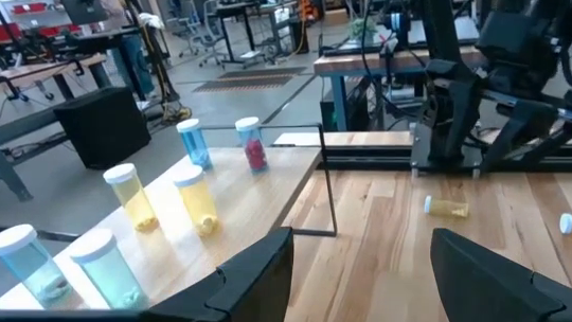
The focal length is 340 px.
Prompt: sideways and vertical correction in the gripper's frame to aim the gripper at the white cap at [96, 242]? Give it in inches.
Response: Left: 6.6 inches and down: 2.2 inches.

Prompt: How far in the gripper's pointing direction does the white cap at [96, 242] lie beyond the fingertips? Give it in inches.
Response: 3.8 inches.

